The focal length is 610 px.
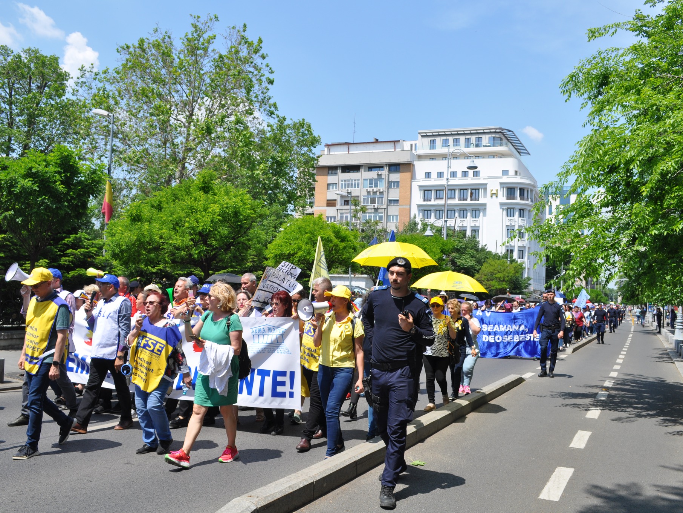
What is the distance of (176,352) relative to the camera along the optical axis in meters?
6.25

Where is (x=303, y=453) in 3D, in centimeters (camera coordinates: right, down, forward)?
(-40, 207, 643)

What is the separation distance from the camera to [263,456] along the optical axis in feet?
20.5

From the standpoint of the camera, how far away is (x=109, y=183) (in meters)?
22.2

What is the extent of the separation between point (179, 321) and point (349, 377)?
2.39 meters

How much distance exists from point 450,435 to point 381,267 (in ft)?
17.2

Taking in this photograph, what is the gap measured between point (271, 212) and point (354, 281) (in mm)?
12937

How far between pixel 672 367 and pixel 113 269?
1923 centimetres

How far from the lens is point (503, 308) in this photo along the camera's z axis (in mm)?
24226

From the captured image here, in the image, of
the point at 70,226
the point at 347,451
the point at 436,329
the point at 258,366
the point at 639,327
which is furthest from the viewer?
the point at 639,327

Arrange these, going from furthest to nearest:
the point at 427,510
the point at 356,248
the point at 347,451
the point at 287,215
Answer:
the point at 287,215 > the point at 356,248 > the point at 347,451 > the point at 427,510

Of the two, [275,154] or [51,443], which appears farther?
[275,154]

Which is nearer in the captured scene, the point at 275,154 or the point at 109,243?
the point at 109,243

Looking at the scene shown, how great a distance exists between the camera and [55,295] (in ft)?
20.7

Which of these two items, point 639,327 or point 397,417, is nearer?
point 397,417

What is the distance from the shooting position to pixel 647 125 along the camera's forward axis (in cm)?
834

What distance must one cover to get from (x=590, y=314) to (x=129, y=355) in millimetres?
35667

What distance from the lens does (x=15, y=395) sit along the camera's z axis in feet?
32.1

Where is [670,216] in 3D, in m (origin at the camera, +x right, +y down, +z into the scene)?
(4.56, -0.55, 8.51)

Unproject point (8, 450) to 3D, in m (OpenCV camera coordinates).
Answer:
(-3.36, 1.96, 6.16)

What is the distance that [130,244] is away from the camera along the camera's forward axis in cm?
2015

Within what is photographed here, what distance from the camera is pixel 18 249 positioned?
16885 mm

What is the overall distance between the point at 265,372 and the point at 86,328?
2.88 meters
